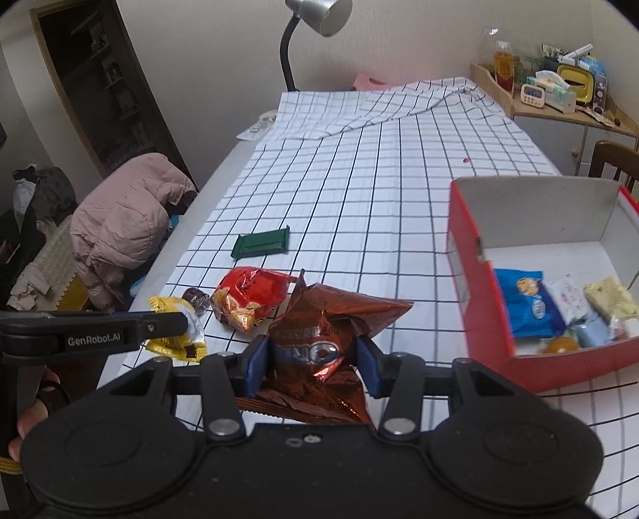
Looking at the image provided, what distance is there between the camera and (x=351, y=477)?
44mm

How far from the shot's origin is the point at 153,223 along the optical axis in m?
0.892

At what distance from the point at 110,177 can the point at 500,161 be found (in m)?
1.259

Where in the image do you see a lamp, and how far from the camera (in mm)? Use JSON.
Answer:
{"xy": [315, 15], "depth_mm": 545}

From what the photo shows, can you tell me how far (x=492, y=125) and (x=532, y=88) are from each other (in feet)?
0.854

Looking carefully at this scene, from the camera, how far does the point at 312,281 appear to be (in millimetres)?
386

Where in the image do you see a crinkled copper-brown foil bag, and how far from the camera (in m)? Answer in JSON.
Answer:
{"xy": [323, 339], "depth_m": 0.124}

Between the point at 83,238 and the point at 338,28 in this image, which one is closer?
the point at 338,28

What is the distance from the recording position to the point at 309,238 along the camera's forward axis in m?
0.445

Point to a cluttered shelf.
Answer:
(559,95)

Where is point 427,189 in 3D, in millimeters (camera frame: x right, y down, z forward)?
(192, -139, 464)

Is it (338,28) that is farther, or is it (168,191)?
(168,191)

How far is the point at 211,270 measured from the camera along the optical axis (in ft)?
1.473

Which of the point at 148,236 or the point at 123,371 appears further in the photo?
the point at 148,236

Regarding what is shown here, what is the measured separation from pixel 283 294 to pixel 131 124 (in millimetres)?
3447

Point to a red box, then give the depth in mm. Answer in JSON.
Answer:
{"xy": [479, 303], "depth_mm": 235}

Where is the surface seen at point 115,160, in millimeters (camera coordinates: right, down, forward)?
(-2288, -1282, 2690)

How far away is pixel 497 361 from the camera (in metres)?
0.183

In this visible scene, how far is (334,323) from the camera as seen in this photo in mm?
130

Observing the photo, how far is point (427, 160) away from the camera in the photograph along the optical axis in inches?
20.74

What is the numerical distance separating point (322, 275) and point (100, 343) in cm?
29.8

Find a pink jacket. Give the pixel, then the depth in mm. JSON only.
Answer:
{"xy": [123, 215], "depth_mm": 873}
